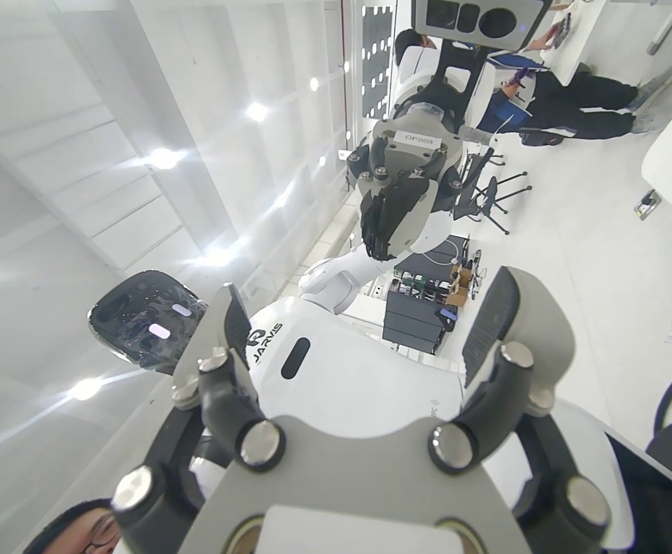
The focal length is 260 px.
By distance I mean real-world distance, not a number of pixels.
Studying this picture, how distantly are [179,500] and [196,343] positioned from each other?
0.140ft

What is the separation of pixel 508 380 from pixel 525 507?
2.9 centimetres

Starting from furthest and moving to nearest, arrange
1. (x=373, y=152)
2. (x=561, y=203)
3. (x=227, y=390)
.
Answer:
(x=561, y=203)
(x=373, y=152)
(x=227, y=390)

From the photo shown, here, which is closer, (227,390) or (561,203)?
(227,390)

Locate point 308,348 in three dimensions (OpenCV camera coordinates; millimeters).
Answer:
(-42, 117, 432)

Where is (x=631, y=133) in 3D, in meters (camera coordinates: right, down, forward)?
(1.808, -0.878, 1.335)

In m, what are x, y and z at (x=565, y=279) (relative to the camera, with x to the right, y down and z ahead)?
(1.700, 0.016, 1.716)

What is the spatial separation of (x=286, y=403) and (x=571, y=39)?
72.39 inches

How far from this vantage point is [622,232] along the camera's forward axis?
50.11 inches

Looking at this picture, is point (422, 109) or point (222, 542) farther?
point (422, 109)

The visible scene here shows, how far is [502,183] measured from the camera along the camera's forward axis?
3413 mm

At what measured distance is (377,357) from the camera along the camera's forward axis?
0.430 meters

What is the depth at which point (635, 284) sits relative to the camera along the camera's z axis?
114.0cm

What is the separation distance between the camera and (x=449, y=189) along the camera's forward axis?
0.546 feet

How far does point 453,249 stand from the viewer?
4.699 m

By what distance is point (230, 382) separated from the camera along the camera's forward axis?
0.079 meters

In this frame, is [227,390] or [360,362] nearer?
[227,390]

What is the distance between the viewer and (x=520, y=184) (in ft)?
9.656

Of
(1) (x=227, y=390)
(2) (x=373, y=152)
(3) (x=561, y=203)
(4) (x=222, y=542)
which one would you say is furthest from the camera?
(3) (x=561, y=203)

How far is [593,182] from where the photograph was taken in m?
1.605

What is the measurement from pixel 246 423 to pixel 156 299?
56.3 cm

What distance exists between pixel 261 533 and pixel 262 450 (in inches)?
0.50

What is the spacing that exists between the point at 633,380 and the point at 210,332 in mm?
1770
